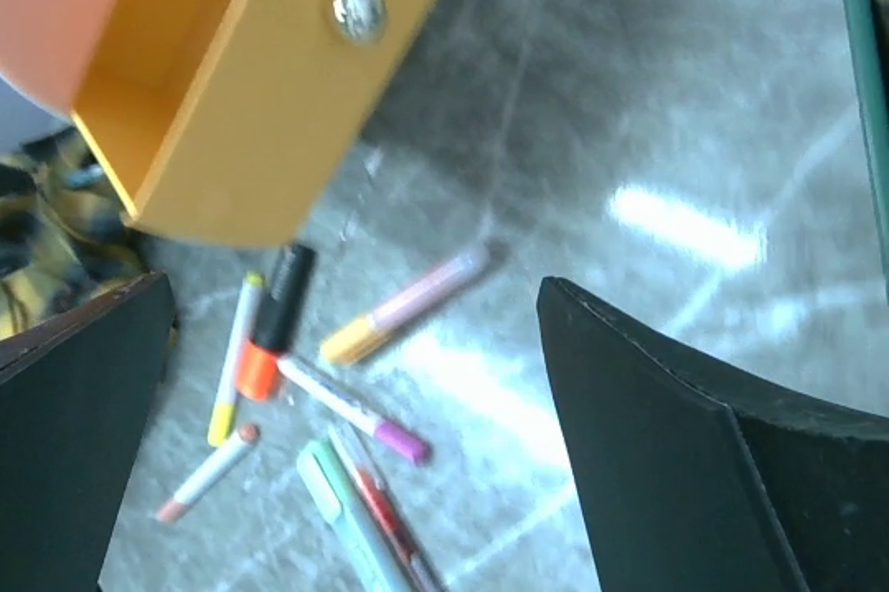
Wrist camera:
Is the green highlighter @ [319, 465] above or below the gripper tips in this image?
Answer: below
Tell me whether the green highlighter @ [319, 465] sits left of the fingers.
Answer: yes
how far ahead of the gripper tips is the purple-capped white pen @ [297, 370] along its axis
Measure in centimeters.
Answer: 10.3
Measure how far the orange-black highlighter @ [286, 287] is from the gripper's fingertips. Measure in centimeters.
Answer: 28.0
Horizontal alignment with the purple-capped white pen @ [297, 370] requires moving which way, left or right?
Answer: left
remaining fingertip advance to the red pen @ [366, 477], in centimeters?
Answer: 3.8
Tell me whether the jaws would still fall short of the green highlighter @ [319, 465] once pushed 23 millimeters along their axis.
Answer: yes
